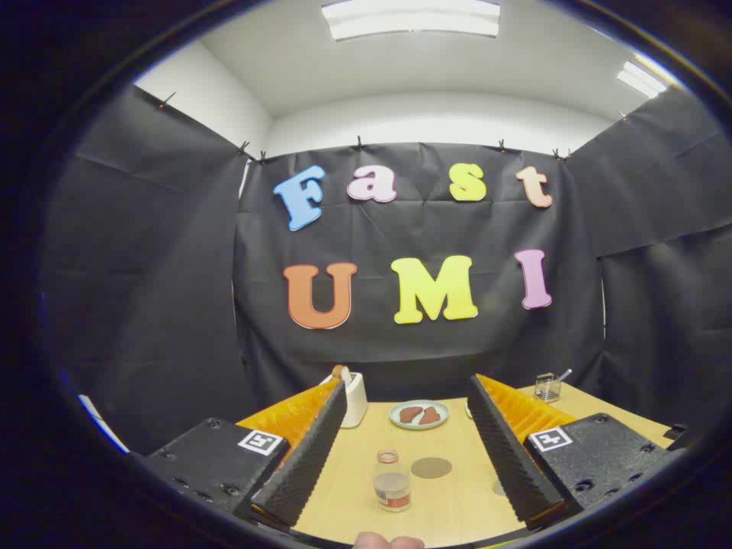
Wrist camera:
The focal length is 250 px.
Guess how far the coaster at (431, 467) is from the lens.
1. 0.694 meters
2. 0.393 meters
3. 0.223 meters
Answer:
2
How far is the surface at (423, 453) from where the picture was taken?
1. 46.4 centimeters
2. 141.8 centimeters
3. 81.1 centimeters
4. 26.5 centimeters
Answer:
1
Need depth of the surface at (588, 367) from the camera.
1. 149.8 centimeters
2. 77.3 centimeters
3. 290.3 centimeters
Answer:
2
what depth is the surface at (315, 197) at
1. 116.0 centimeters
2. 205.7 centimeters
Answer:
1
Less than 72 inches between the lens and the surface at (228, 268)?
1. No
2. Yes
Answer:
2
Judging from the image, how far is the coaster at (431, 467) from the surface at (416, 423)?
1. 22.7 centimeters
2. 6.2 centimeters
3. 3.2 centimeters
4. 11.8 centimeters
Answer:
1
